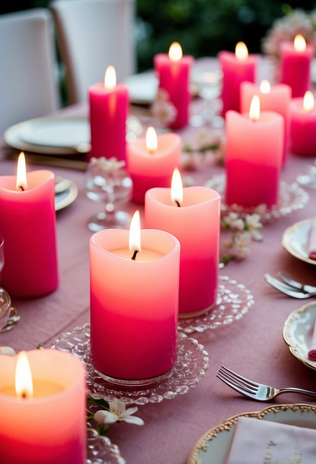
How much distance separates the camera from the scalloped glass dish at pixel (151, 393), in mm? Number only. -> 715
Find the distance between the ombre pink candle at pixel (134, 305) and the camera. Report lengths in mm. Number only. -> 701
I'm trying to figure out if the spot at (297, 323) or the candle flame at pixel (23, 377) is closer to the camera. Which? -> candle flame at pixel (23, 377)
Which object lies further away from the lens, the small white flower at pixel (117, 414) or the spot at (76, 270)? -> spot at (76, 270)
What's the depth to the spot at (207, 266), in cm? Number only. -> 82.6
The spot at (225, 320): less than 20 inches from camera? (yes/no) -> No.
